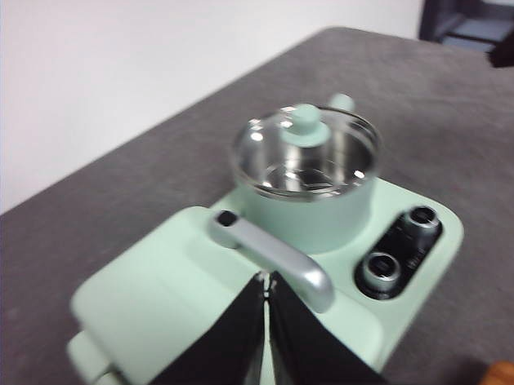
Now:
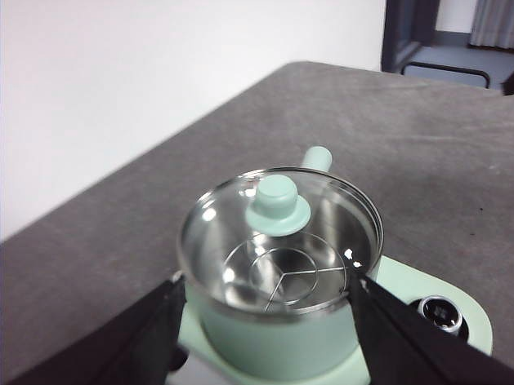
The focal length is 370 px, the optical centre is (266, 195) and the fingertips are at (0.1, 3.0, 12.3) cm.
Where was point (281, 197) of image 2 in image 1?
[307, 119]
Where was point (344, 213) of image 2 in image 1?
[354, 140]
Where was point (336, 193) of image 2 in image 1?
[349, 126]
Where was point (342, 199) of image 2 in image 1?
[353, 130]
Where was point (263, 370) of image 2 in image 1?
[289, 243]
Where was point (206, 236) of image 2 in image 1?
[253, 151]
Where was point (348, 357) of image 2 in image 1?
[348, 242]
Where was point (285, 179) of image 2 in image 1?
[312, 107]
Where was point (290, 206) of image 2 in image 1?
[313, 126]
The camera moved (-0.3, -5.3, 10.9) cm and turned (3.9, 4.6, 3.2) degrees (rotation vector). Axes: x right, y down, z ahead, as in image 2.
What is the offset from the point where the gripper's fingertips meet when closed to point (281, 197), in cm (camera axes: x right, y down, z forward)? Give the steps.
Match in image 1: (307, 119)
Lens distortion: small
Without the rotation = (307, 119) rotated by (-3.9, -4.6, -3.2) degrees = (273, 144)
Disparity in y = 144 - 197 = -53 px
Pixels from centre = 144 - 195 = -51 px
Depth = (focal length × move down - pixels from centre × move ahead) / disparity = (370 × (-5.3) - (-51) × 10.9) / (-53) = (-1961 - (-555.9)) / (-53) = -1405.1 / (-53) = 26.5 cm
Right of the camera = (x - centre x) × depth / focal length = (281 - 266) × 26.5 / 370 = 1.1 cm
Down from the camera = (y - centre y) × depth / focal length = (197 - 195) × 26.5 / 370 = 0.1 cm
From the fingertips = (right, down, depth) - fingertips = (1.1, 0.1, 26.5) - (0.1, 3.0, 12.3) = (1.0, -2.9, 14.2) cm
Between the fingers? no
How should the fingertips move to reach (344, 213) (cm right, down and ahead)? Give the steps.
Match in image 1: (354, 140)
Lens distortion: small
Without the rotation = (354, 140) rotated by (-3.9, -4.6, -3.2) degrees = (320, 162)
Disparity in y = 162 - 213 = -51 px
Pixels from centre = 162 - 195 = -33 px
Depth = (focal length × move down - pixels from centre × move ahead) / disparity = (370 × (-5.3) - (-33) × 10.9) / (-51) = (-1961 - (-359.7)) / (-51) = -1601.3 / (-51) = 31.4 cm
Right of the camera = (x - centre x) × depth / focal length = (344 - 266) × 31.4 / 370 = 6.6 cm
Down from the camera = (y - centre y) × depth / focal length = (213 - 195) × 31.4 / 370 = 1.5 cm
From the fingertips = (right, down, depth) - fingertips = (6.6, 1.5, 31.4) - (0.1, 3.0, 12.3) = (6.5, -1.5, 19.1) cm
Between the fingers? no
